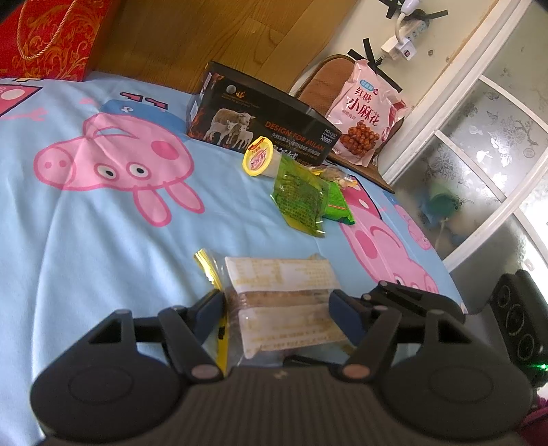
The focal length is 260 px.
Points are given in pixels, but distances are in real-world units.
The Euclidean distance from the point at (322, 223) to the point at (399, 66) measures 0.573 m.
Looking through the camera, the point at (298, 125) is about 0.309 m away.
The z-distance from the camera to the point at (399, 66) is 0.530 m.
